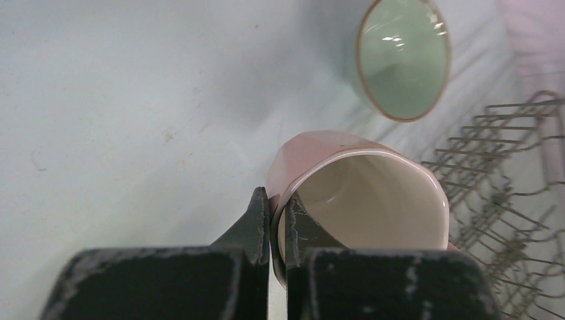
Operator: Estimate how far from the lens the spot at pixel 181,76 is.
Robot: about 9.6 in
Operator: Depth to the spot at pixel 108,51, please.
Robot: about 8.6 in
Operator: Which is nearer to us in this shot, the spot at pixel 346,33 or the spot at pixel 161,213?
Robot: the spot at pixel 161,213
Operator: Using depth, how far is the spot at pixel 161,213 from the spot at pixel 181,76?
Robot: about 4.7 in
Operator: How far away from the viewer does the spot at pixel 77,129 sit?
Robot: about 8.5 in
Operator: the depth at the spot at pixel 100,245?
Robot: about 9.1 in
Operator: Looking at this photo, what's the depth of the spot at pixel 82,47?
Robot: about 8.4 in
